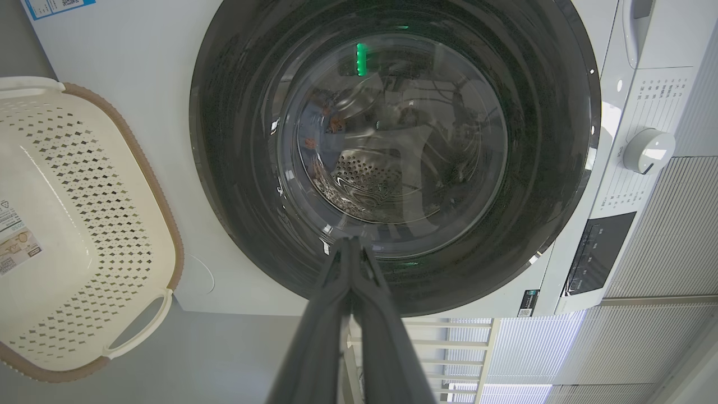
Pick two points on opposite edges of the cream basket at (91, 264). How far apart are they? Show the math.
True size ≈ 30.5 cm
Edges: (91, 92), (91, 373)
Apparent size = 373 - 92 = 281 px
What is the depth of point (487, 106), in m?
0.309
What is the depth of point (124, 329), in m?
0.325
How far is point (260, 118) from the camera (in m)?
0.311
